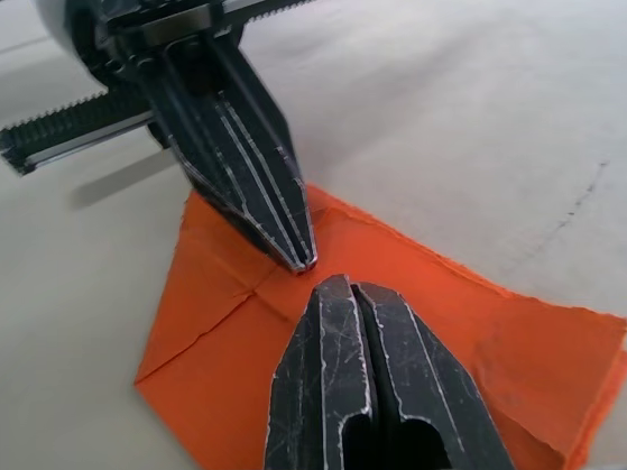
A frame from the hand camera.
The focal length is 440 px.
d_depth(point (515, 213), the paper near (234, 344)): 2.2 cm
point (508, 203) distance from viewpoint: 13.2 cm
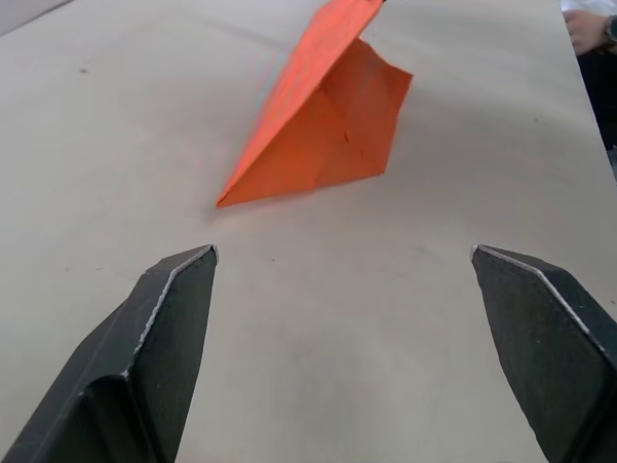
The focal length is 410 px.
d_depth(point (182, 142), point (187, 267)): 13.1 cm
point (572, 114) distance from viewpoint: 29.5 cm
